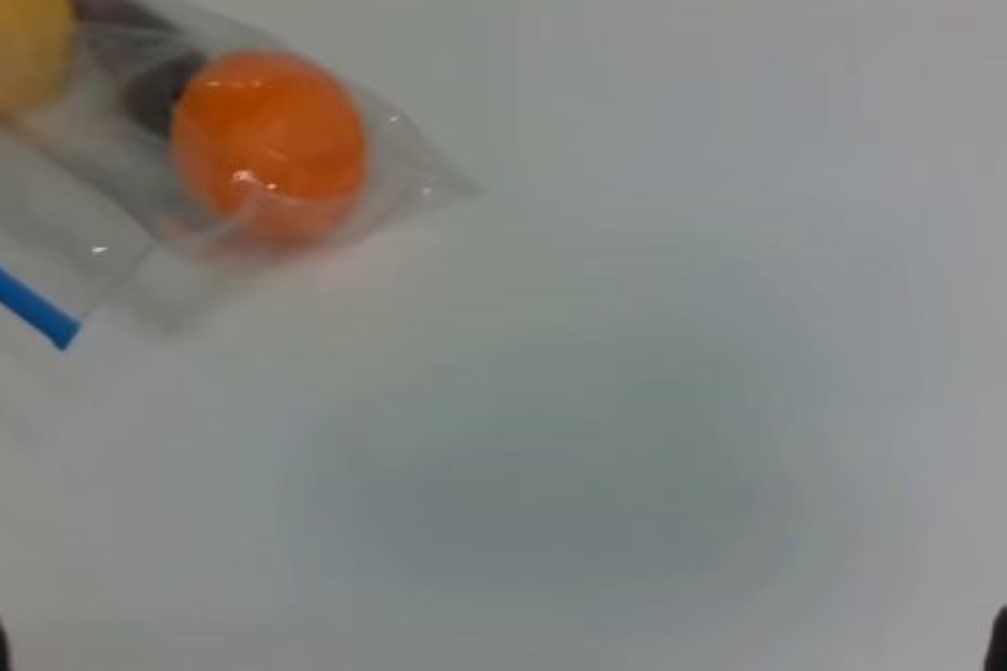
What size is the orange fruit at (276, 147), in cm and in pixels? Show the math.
Physical size: about 7.8 cm
Edges: (172, 147), (365, 147)
Size in the image = 365 - 172 = 193 px
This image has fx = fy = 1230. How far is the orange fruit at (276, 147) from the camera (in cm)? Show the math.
Depth = focal length * physical size / size in the image = 1230 * 7.8 / 193 = 49.7 cm
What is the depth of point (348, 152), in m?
0.49
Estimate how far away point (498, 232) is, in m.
0.52
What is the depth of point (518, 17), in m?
0.61
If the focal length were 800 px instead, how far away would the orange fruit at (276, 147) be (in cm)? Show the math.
Depth = focal length * physical size / size in the image = 800 * 7.8 / 193 = 32.3 cm
